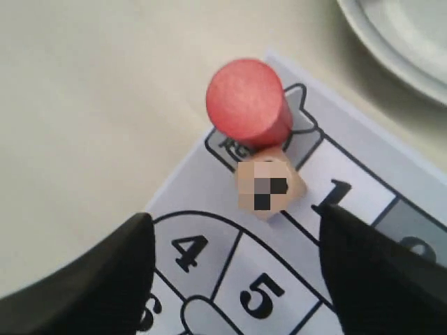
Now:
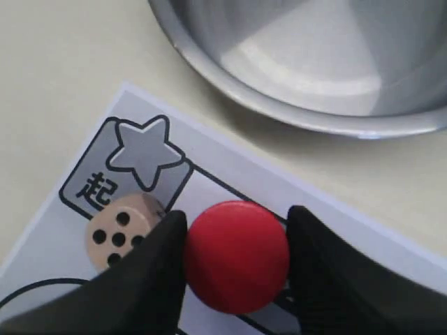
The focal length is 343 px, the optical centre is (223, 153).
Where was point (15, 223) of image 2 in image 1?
[167, 161]
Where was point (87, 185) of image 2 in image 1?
[228, 138]
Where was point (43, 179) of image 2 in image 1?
[192, 128]
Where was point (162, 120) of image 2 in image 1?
[299, 88]
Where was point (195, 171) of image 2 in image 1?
[325, 140]
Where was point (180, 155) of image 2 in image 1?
[313, 124]
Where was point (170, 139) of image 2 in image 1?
[304, 107]
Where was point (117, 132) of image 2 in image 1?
hidden
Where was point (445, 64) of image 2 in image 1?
out of view
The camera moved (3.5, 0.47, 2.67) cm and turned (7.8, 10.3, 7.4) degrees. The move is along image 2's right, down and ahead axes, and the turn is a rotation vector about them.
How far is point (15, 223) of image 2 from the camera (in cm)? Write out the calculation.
Same point in image 1: (167, 161)
Lens distortion: small
With the camera's turn undone = (167, 161) rotated by (-7.8, -10.3, -7.4) degrees = (105, 221)
Shift in x = 105 − 15 = 90 px
Pixels from centre = 105 − 223 = -118 px
Depth = (focal length × move right − pixels from centre × move ahead) ÷ shift = (343 × 3.5 − (-118) × 2.67) ÷ 90 = (1200.5 − (-315.06)) ÷ 90 = 1515.56 ÷ 90 = 16.8 cm
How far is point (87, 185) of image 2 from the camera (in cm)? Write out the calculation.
Same point in image 1: (228, 138)
Lens distortion: small
With the camera's turn undone = (228, 138) rotated by (-7.8, -10.3, -7.4) degrees = (167, 188)
Shift in x = 167 − 87 = 80 px
Pixels from centre = 167 − 223 = -56 px
Depth = (focal length × move right − pixels from centre × move ahead) ÷ shift = (343 × 3.5 − (-56) × 2.67) ÷ 80 = (1200.5 − (-149.52)) ÷ 80 = 1350.02 ÷ 80 = 16.9 cm
